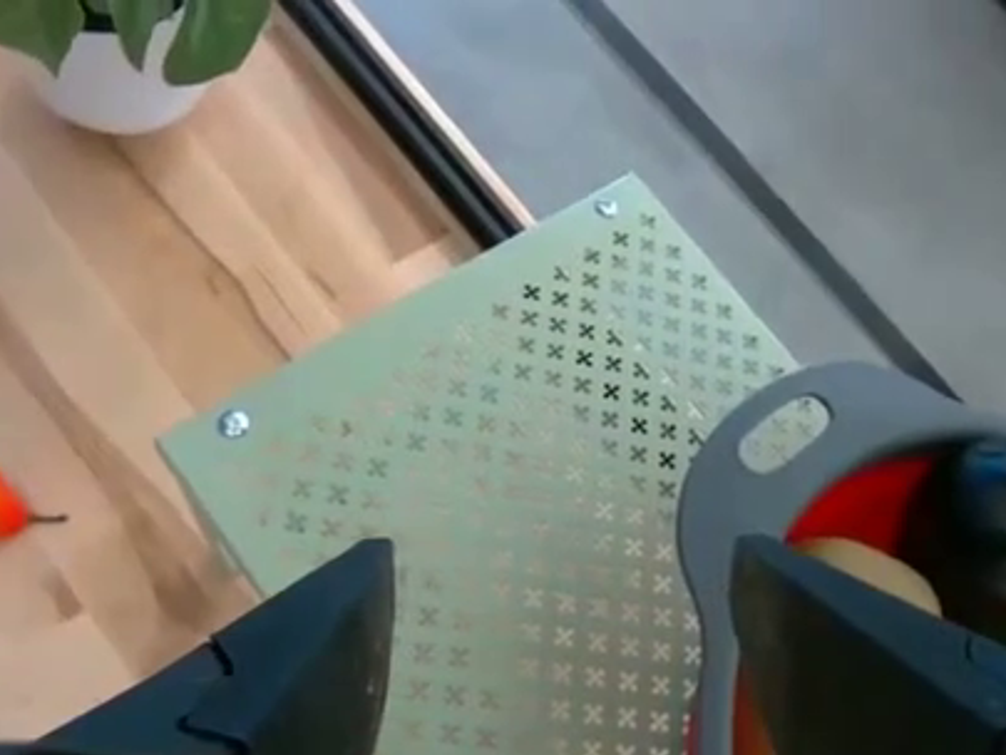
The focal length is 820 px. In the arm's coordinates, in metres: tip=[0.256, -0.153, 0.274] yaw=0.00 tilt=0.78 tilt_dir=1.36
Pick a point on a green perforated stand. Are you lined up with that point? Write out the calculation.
Green perforated stand: pixel (510, 497)
Going straight down, the gripper lands at: (439, 696)
Gap right in the picture ≈ 0.022 m
Gap up in the picture ≈ 0.065 m
Picture right, in the arm's axes = (cos(yaw), sin(yaw)) = (cos(0.00), sin(0.00)) = (1.000, 0.000)
Picture up, in the arm's axes = (-sin(yaw), cos(yaw)) = (0.000, 1.000)
Move = gap right * picture right + gap up * picture up = 0.022 * (1.000, 0.000) + 0.065 * (0.000, 1.000) = (0.022, 0.065) m
Goal = tip + move = (0.256, -0.153) + (0.022, 0.065) = (0.278, -0.088) m
Length of the move = sqrt(0.022^2 + 0.065^2) = 0.069 m
Lined up (within 0.02 m)? 0.069 >= 0.02, so no
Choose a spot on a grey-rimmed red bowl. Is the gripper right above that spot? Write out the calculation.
Grey-rimmed red bowl: pixel (808, 423)
Going straight down, the gripper lands at: (439, 696)
Gap right in the picture ≈ 0.088 m
Gap up in the picture ≈ 0.066 m
Picture right, in the arm's axes = (cos(yaw), sin(yaw)) = (cos(0.00), sin(0.00)) = (1.000, 0.000)
Picture up, in the arm's axes = (-sin(yaw), cos(yaw)) = (0.000, 1.000)
Move = gap right * picture right + gap up * picture up = 0.088 * (1.000, 0.000) + 0.066 * (0.000, 1.000) = (0.088, 0.066) m
Goal = tip + move = (0.256, -0.153) + (0.088, 0.066) = (0.344, -0.087) m
Length of the move = sqrt(0.088^2 + 0.066^2) = 0.110 m
Lined up (within 0.02 m)? 0.110 >= 0.02, so no
